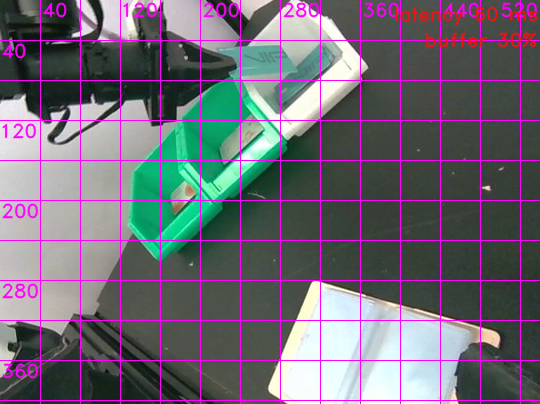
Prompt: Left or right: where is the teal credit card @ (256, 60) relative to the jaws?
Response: left

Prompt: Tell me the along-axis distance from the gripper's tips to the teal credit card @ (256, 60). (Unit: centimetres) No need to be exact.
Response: 42

